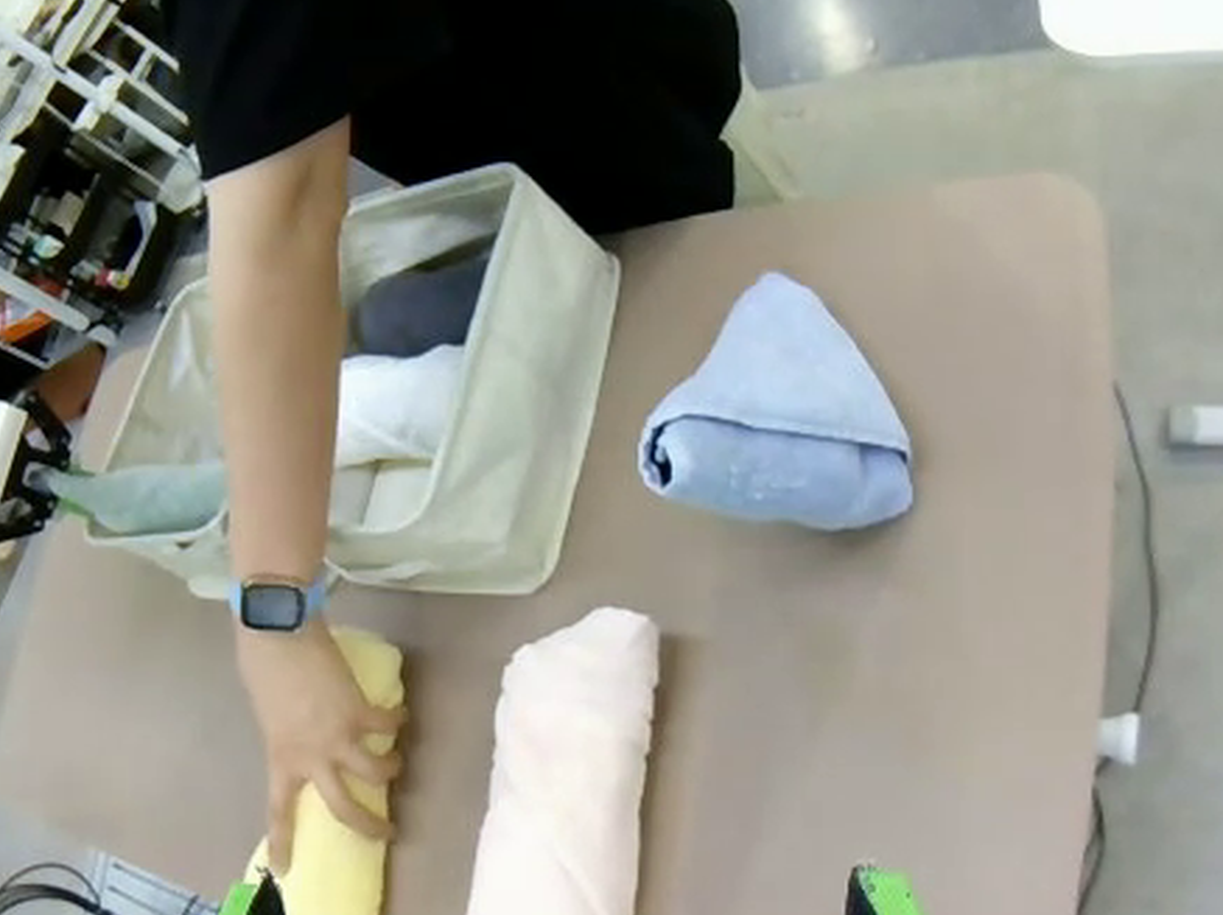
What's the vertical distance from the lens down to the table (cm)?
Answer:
About 56.1 cm
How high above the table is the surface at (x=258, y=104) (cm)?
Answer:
About 33.3 cm
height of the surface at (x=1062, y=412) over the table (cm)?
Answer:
About 0.0 cm
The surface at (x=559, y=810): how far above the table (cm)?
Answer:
About 7.1 cm
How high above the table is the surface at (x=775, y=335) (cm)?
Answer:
About 6.8 cm
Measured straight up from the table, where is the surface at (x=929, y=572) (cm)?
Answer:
About 0.0 cm
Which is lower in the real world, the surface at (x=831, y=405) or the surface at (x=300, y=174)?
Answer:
The surface at (x=831, y=405)
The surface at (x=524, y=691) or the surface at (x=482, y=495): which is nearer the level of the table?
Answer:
The surface at (x=524, y=691)
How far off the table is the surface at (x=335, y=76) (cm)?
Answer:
About 31.2 cm
